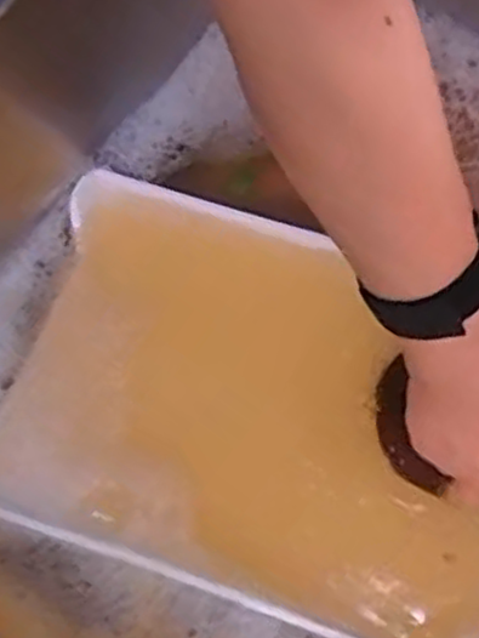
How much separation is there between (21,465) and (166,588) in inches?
4.51

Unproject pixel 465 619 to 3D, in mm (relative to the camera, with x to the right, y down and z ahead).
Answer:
(125, 165, 476)

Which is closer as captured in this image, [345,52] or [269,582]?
[345,52]

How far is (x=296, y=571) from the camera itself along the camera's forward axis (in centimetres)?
50.0

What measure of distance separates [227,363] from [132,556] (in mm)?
127

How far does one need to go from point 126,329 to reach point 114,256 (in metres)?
0.057

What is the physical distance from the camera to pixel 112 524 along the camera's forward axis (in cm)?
50.9

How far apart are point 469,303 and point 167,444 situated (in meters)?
0.221

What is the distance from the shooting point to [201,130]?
622mm

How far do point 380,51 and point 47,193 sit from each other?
32.5 centimetres

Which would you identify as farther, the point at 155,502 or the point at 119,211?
the point at 119,211

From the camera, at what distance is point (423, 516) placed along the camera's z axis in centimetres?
50.8

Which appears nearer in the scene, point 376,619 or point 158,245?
point 376,619

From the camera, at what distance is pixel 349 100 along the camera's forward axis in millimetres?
326

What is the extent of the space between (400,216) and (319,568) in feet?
0.763

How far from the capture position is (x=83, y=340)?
0.566 m

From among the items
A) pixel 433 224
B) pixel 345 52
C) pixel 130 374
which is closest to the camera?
pixel 345 52

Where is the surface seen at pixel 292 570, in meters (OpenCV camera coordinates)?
(0.031, 0.144, 0.499)

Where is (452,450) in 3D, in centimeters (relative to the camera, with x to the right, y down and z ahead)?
(11.7, 7.2, 46.9)

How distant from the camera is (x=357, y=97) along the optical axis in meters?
0.328

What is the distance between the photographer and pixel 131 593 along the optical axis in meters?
0.505

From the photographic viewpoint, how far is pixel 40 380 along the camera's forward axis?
56.0 cm

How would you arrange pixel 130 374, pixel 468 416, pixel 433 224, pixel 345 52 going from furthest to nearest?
pixel 130 374 → pixel 468 416 → pixel 433 224 → pixel 345 52
